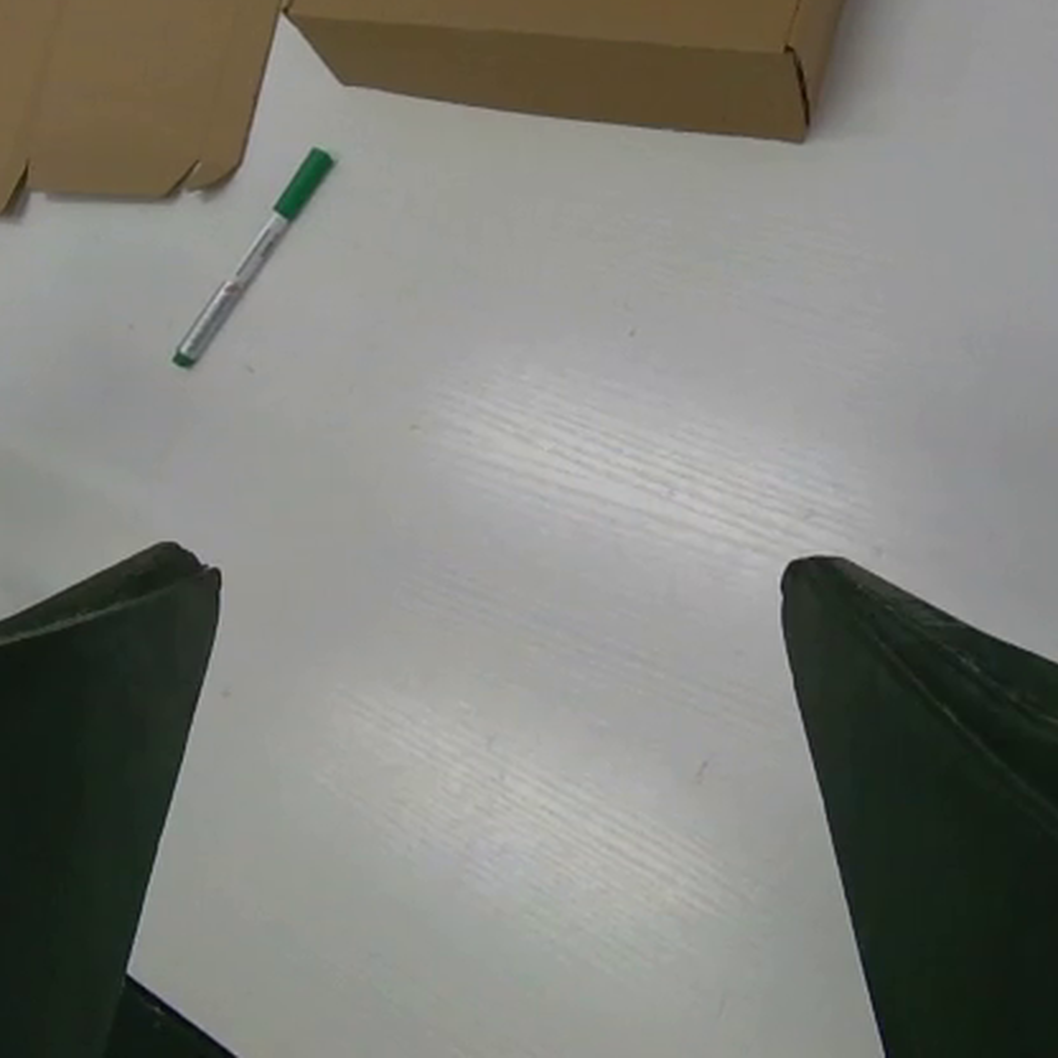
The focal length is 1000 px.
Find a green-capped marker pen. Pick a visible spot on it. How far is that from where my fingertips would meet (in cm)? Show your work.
Where the fingertips would meet: at (495, 565), depth ≈ 14.9 cm
Green-capped marker pen: at (319, 161), depth ≈ 54.0 cm
Ahead = object depth - fingertip depth = 54.0 - 14.9 = 39.1 cm
Right of the fingertips ≈ -10.2 cm
Down from the fingertips ≈ -16.9 cm
Straight-line distance = √(ahead² + right² + down²) = √(39.1² + (-10.2)² + (-16.9)²) = 43.8 cm
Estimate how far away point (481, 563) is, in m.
0.467
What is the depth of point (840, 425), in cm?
42.1
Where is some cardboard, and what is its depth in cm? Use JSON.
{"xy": [634, 13], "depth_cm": 42.8}
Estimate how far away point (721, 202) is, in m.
0.461
